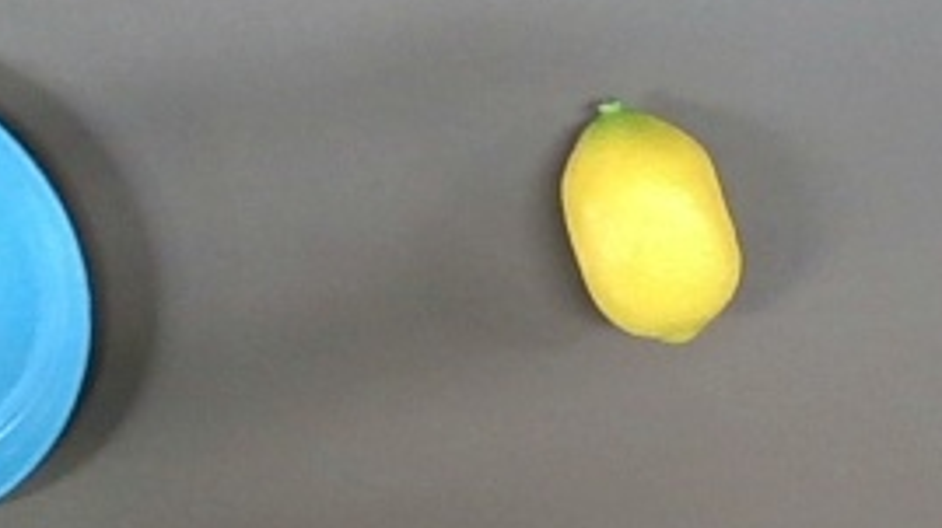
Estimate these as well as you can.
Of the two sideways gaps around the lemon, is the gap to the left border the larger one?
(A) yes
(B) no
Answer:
(A) yes
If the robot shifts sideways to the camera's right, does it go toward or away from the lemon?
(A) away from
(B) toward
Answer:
(B) toward
